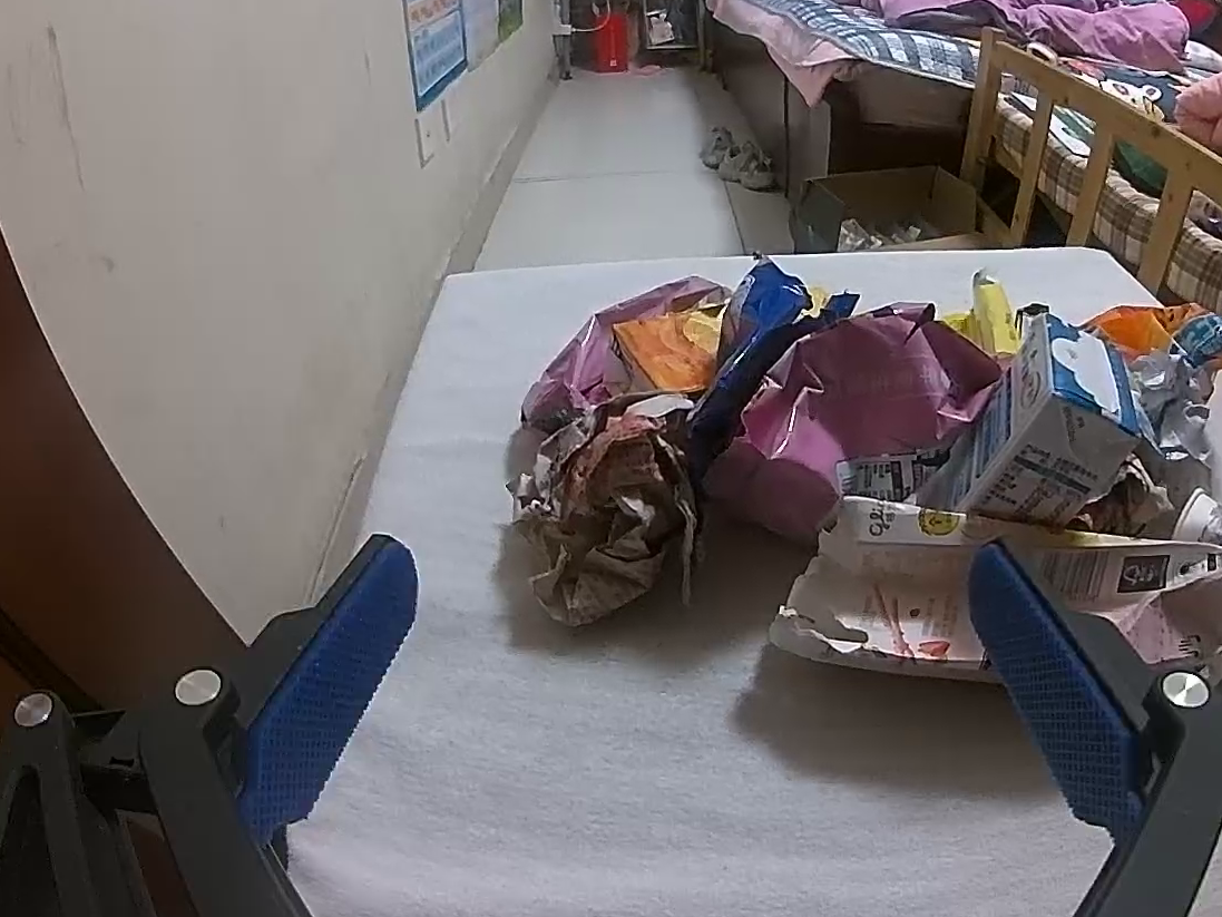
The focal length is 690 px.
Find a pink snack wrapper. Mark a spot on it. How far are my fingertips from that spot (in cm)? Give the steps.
Where the fingertips would meet: pixel (693, 535), depth ≈ 13.1 cm
Pink snack wrapper: pixel (888, 381), depth ≈ 25.8 cm
Forward = object depth - fingertip depth = 25.8 - 13.1 = 12.7 cm
Right of the fingertips ≈ 7.5 cm
Down from the fingertips ≈ -2.5 cm
Total distance = sqrt(forward^2 + right^2 + down^2) = sqrt(12.7^2 + 7.5^2 + (-2.5)^2) = 15.0 cm
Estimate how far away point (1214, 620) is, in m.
0.18
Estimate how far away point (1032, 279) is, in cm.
48.1
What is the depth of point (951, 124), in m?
1.18
